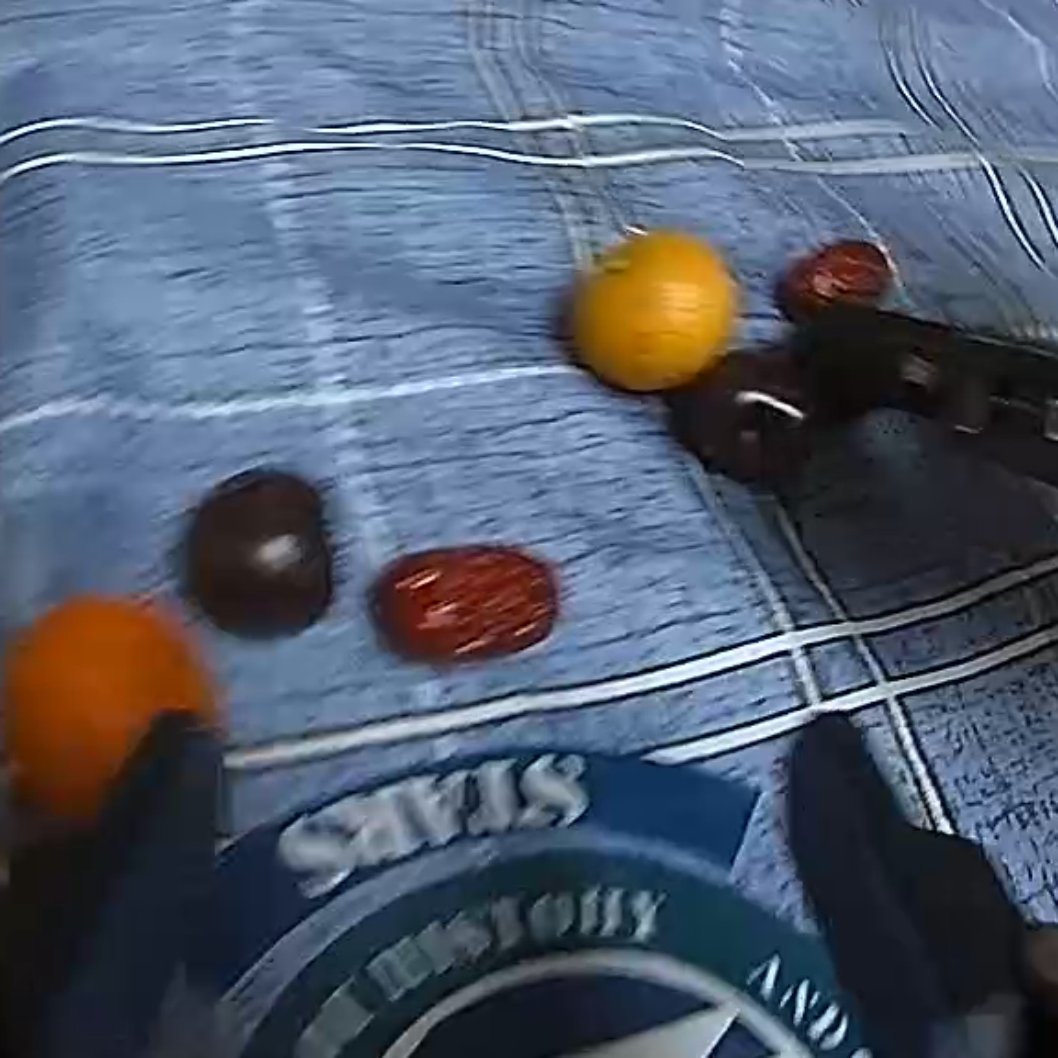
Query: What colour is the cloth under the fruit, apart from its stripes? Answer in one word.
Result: Blue
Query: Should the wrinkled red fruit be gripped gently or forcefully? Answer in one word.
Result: Gently
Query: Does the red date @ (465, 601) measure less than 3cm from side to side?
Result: yes
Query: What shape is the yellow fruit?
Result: Round, like a ball
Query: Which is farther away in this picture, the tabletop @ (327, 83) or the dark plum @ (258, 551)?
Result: the tabletop
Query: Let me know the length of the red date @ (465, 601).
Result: 3.1cm
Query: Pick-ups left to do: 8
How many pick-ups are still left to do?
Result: 8 pick-ups
